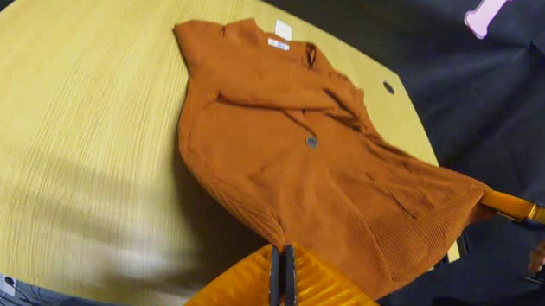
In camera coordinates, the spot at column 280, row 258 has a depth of 0.134 meters.
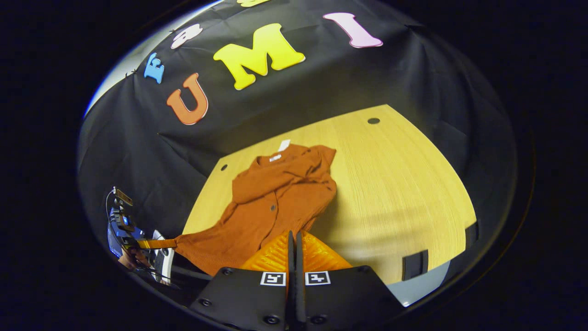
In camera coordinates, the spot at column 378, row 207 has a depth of 0.316 meters.
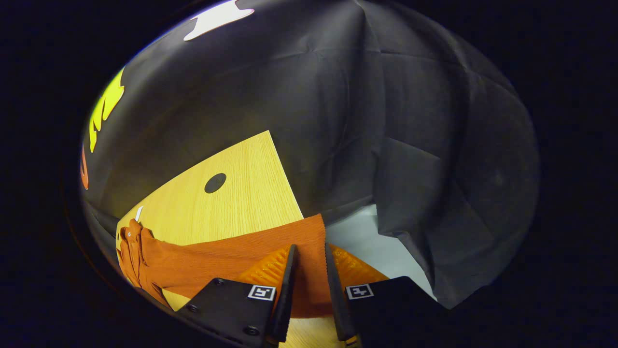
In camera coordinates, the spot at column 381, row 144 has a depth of 0.529 meters.
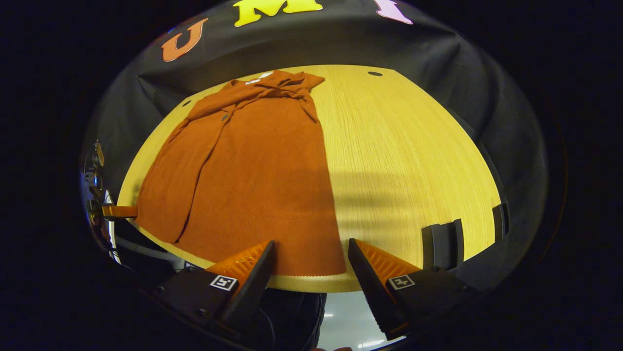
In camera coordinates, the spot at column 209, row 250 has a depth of 0.145 meters.
